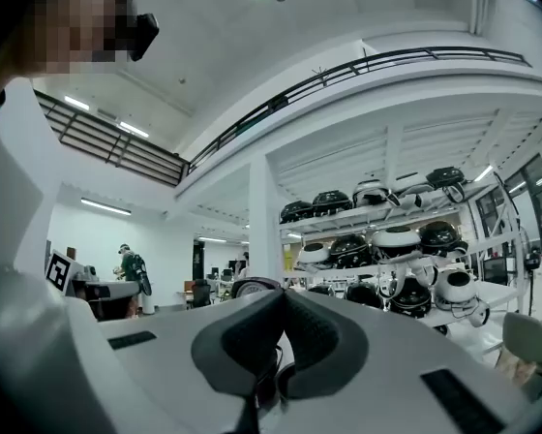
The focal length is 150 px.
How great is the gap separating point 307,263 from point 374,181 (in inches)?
33.71

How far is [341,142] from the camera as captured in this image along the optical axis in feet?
5.497

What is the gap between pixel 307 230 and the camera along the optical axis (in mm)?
1646

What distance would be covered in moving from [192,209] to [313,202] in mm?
3032

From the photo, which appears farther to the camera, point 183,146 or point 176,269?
point 183,146

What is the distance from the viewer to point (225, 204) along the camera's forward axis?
3575 mm

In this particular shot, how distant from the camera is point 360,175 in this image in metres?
2.369

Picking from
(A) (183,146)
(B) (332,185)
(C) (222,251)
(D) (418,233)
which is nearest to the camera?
(D) (418,233)

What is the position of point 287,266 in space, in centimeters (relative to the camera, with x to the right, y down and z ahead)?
(15.1, 45.5, 128.6)

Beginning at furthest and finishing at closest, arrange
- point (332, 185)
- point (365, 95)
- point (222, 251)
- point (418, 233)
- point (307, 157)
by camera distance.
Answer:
point (222, 251) → point (332, 185) → point (307, 157) → point (365, 95) → point (418, 233)

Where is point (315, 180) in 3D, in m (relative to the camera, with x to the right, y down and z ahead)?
(0.807, -0.673, 2.574)

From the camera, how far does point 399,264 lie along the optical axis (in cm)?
71.9

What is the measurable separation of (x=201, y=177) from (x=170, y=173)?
144.3 cm

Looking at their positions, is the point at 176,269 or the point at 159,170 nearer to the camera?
the point at 159,170

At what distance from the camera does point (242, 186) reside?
9.139ft

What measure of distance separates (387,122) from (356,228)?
1.165 m

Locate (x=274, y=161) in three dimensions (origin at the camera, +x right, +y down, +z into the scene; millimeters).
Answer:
(35, -657, 1664)

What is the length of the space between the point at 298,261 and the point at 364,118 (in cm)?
144.6

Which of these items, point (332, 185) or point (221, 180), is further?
point (332, 185)

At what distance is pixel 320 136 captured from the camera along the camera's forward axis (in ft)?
4.227

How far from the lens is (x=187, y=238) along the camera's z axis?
4.386 m

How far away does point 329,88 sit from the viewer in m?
1.125

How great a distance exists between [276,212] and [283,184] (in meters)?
1.387
